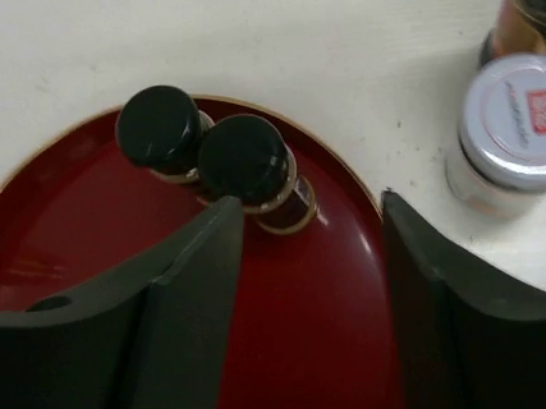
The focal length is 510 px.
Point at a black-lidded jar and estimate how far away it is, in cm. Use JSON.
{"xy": [161, 127], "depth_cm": 23.4}
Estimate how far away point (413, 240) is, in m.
0.103
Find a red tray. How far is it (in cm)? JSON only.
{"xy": [312, 367], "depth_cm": 28.9}
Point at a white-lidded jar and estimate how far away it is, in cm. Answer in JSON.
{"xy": [531, 123], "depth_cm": 22.4}
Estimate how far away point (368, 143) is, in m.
0.331
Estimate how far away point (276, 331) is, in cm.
29.8
